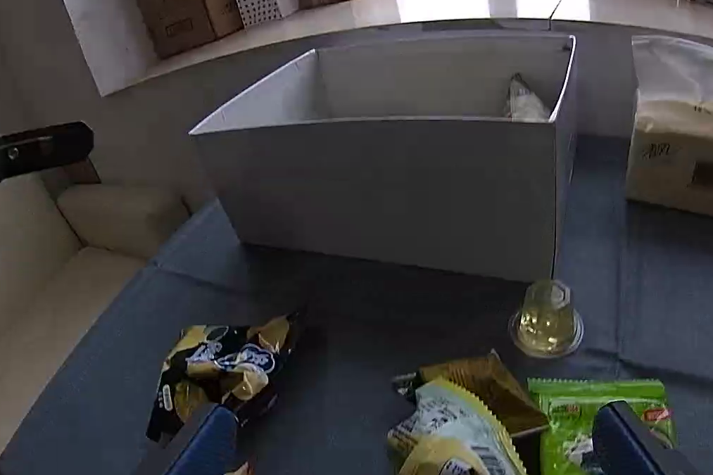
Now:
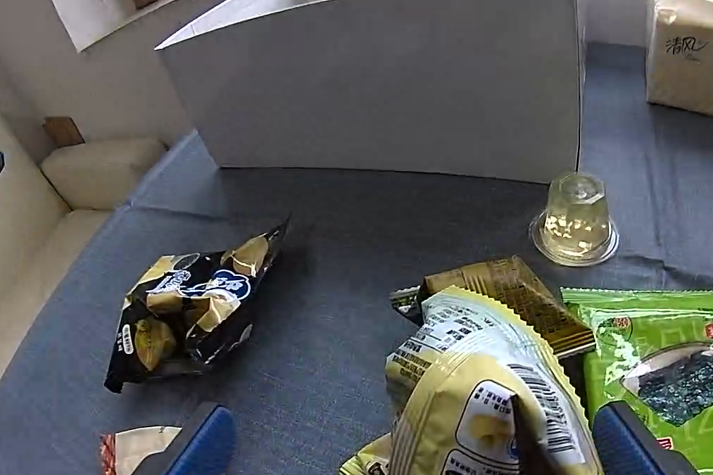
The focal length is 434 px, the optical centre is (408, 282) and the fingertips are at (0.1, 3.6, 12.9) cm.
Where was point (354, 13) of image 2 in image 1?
[368, 134]
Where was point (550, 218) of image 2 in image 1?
[524, 318]
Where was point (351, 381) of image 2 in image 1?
[358, 446]
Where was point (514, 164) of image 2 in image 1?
[499, 265]
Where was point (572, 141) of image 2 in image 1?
[549, 248]
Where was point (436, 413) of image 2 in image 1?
out of view
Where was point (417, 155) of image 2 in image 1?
[417, 253]
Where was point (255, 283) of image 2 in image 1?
[280, 360]
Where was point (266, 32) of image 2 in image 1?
[290, 136]
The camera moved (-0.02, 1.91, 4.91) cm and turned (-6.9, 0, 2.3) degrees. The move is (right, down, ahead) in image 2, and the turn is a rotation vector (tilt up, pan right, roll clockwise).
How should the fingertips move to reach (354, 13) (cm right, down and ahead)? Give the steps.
In image 1: (368, 134)
Lens distortion: too large to triangulate
Depth by eye ≈ 18.8 cm
Right of the camera ≈ -2.8 cm
Down from the camera ≈ -13.7 cm
From the fingertips = (right, down, depth) − fingertips = (-2.8, -13.7, 18.8) − (0.1, 3.6, 12.9) = (-2.9, -17.3, 5.9) cm
Would closing now pinch that exact spot? no
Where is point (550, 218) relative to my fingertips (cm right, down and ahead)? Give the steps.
In image 1: (524, 318)
Lens distortion: too large to triangulate
Depth by eye ≈ 20.1 cm
Right of the camera ≈ 6.8 cm
Down from the camera ≈ -3.1 cm
From the fingertips = (right, down, depth) − fingertips = (6.8, -3.1, 20.1) − (0.1, 3.6, 12.9) = (6.7, -6.7, 7.2) cm
Would closing now pinch that exact spot? no
